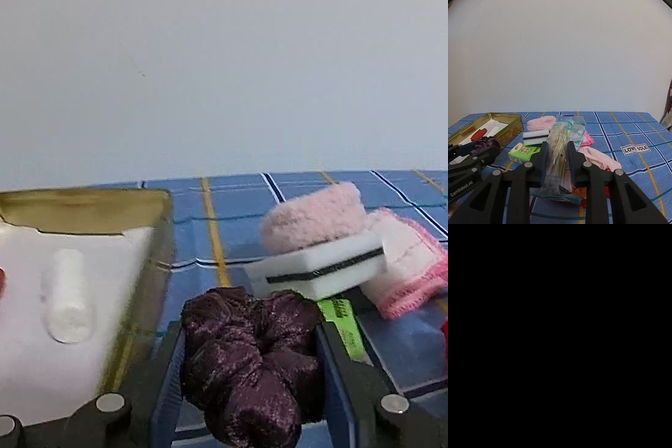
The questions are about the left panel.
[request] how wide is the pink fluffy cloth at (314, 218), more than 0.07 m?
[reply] no
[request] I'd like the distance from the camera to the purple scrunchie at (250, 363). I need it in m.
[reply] I'd say 0.091 m.
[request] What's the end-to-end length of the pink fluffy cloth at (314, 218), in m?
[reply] I'd say 0.063 m.
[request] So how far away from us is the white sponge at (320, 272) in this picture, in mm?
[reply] Somewhere near 196 mm.
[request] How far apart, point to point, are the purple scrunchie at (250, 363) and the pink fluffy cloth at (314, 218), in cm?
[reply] The distance is about 13.0 cm.
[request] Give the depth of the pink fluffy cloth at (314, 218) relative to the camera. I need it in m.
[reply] About 0.209 m from the camera.
